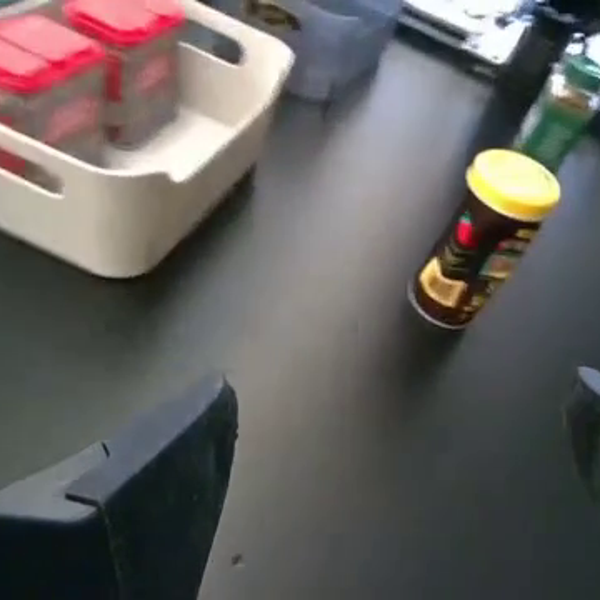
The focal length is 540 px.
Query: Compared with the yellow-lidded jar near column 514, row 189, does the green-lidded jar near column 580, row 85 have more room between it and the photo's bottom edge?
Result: yes
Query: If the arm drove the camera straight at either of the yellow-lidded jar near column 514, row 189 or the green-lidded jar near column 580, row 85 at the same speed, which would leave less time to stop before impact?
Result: the yellow-lidded jar
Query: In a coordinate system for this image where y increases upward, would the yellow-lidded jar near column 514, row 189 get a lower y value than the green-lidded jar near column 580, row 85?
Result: yes
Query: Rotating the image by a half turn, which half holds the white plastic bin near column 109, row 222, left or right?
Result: right
